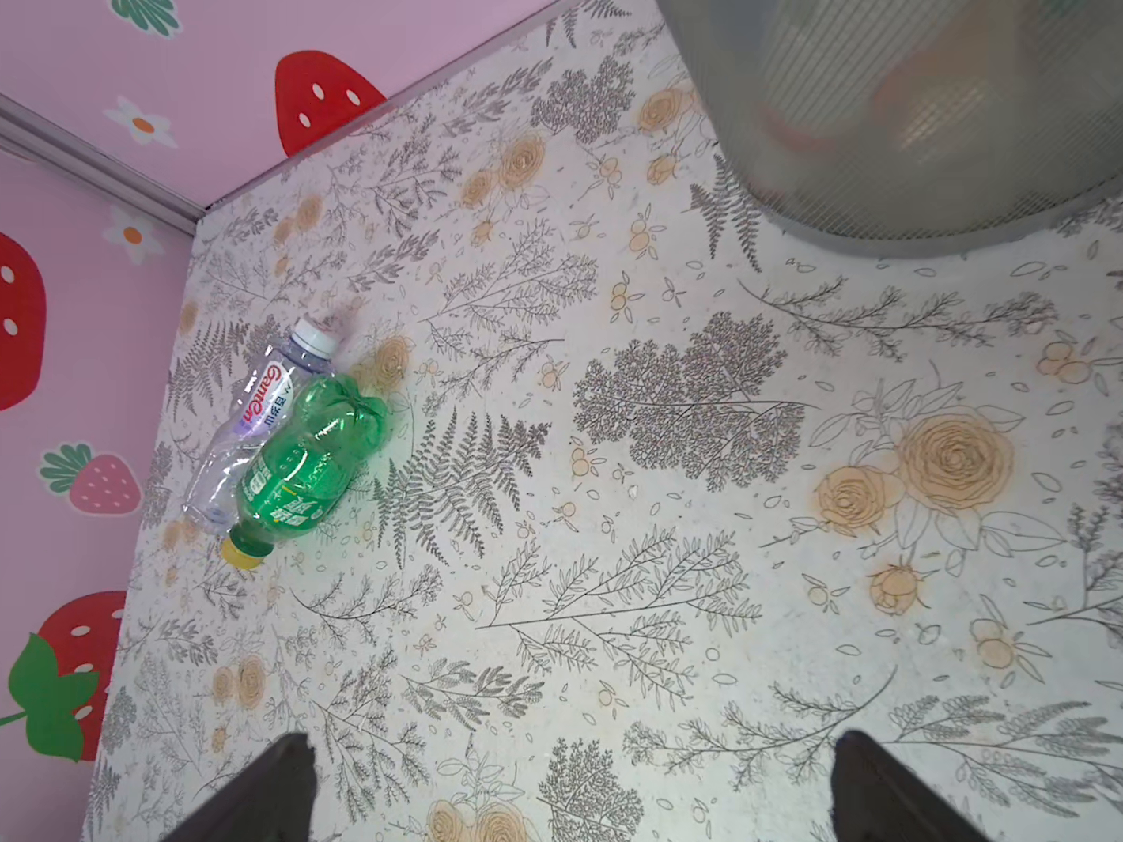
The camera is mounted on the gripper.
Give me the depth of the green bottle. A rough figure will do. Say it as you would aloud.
thirty-seven centimetres
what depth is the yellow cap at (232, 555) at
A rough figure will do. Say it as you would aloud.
forty centimetres
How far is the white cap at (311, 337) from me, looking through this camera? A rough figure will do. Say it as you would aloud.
forty-one centimetres
